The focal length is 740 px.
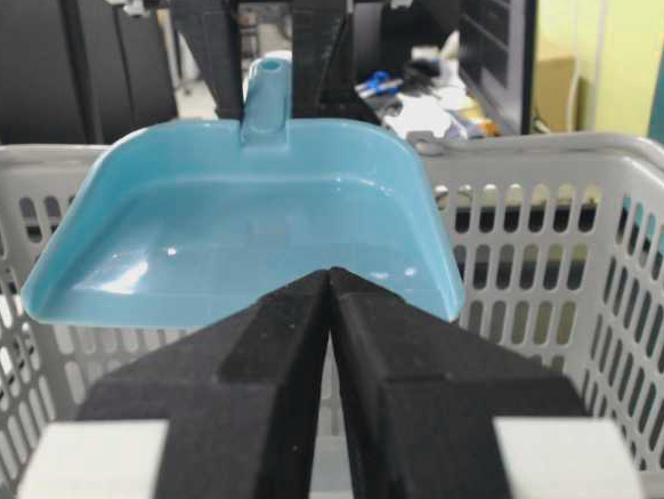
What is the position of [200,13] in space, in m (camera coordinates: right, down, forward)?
(-0.056, -0.101, 0.317)

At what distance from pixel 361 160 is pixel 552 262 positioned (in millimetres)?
205

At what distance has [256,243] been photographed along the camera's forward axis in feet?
0.91

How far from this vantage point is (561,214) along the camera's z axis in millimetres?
461

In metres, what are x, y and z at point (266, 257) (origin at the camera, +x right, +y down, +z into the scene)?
(-0.024, 0.003, 0.270)

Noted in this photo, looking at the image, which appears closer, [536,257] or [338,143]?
[338,143]

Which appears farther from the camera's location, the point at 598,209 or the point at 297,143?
the point at 598,209

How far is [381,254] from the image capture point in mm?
268

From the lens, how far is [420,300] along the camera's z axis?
0.792ft

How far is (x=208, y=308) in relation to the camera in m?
0.24

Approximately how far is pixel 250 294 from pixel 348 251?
1.67 inches

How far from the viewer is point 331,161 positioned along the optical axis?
0.32 m

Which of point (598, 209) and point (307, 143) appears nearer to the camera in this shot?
point (307, 143)

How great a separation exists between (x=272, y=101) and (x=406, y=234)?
93 millimetres

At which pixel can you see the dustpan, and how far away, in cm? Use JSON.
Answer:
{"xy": [242, 230], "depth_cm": 28.7}

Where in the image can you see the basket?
[550, 241]

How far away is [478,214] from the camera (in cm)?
46.3

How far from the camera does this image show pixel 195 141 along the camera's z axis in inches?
12.51

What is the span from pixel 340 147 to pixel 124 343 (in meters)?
0.26
